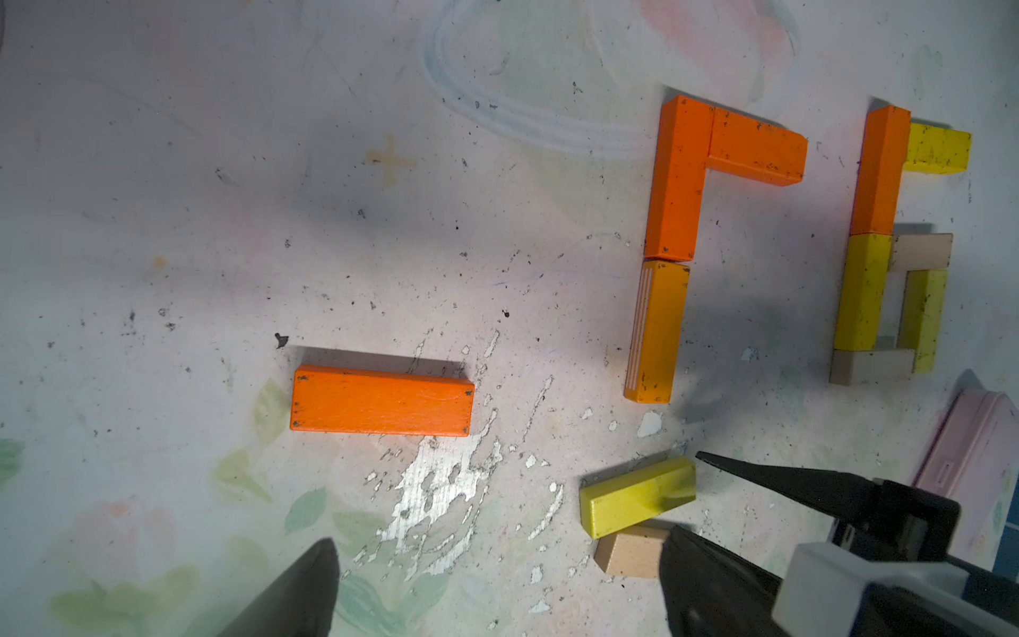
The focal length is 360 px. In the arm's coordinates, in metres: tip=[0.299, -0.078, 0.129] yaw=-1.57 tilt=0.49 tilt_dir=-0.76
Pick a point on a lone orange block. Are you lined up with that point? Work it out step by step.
Lone orange block: pixel (382, 399)
Where the gripper would land: (433, 418)
Gap right in the picture ≈ -0.026 m
Gap up in the picture ≈ 0.012 m
Picture right, in the arm's axes = (cos(yaw), sin(yaw)) = (cos(-1.57), sin(-1.57)) = (0.001, -1.000)
Picture up, in the arm's axes = (-sin(yaw), cos(yaw)) = (1.000, 0.001)
Move = gap right × picture right + gap up × picture up = -0.026 × (0.001, -1.000) + 0.012 × (1.000, 0.001) = (0.012, 0.026) m
Target = tip + move = (0.299, -0.078) + (0.012, 0.026) = (0.311, -0.052) m
Distance to move = √(0.012² + 0.026²) = 0.029 m
Lined up (within 0.02 m)? 0.029 ≥ 0.02, so no
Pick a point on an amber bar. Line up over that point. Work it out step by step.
Amber bar: pixel (659, 330)
Where the gripper would land: (433, 418)
Gap right in the picture ≈ 0.147 m
Gap up in the picture ≈ 0.039 m
Picture right, in the arm's axes = (cos(yaw), sin(yaw)) = (cos(-1.57), sin(-1.57)) = (0.001, -1.000)
Picture up, in the arm's axes = (-sin(yaw), cos(yaw)) = (1.000, 0.001)
Move = gap right × picture right + gap up × picture up = 0.147 × (0.001, -1.000) + 0.039 × (1.000, 0.001) = (0.039, -0.147) m
Target = tip + move = (0.299, -0.078) + (0.039, -0.147) = (0.338, -0.225) m
Distance to move = √(0.039² + (-0.147)²) = 0.152 m
Lined up before the move (within 0.02 m)? 0.152 ≥ 0.02, so no
